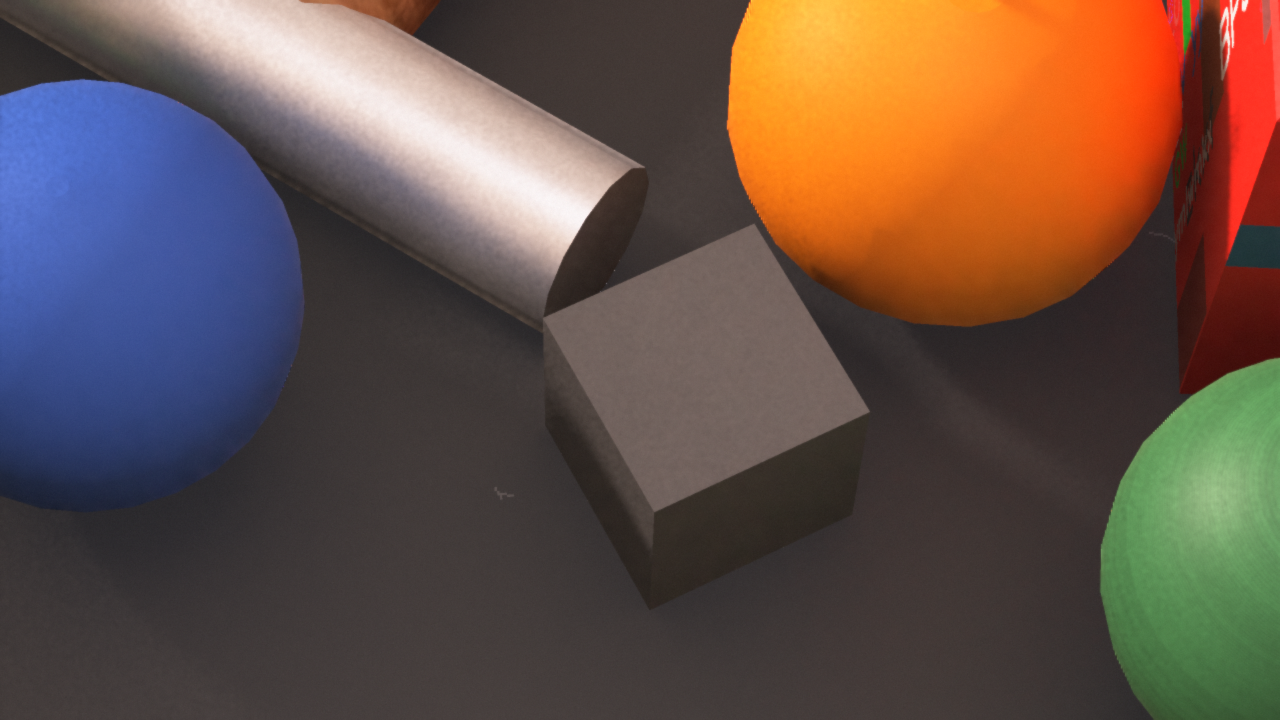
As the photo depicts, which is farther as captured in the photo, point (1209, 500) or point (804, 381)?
point (804, 381)

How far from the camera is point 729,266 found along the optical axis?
43.4 centimetres

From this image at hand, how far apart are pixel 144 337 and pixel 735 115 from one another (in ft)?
0.287

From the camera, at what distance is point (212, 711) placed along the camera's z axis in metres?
0.437

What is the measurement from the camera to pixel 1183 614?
0.399m

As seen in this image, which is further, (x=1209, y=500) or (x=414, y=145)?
(x=414, y=145)

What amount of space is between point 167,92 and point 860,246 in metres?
0.103

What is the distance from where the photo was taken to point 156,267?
0.408m

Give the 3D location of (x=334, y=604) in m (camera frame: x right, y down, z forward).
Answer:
(-0.041, 0.033, 0.444)

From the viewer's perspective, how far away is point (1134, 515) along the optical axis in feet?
1.341

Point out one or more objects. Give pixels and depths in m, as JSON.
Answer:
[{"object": "ball", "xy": [134, 296], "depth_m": 0.407}]

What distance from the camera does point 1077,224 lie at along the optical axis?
429 millimetres

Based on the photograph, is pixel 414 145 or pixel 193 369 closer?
pixel 193 369

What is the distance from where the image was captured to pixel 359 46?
45.5 cm

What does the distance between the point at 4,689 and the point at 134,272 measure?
6.7 cm

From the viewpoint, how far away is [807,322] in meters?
0.430

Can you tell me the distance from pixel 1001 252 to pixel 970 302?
1.1cm

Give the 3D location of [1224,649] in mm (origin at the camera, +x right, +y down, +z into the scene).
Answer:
(70, 35, 396)
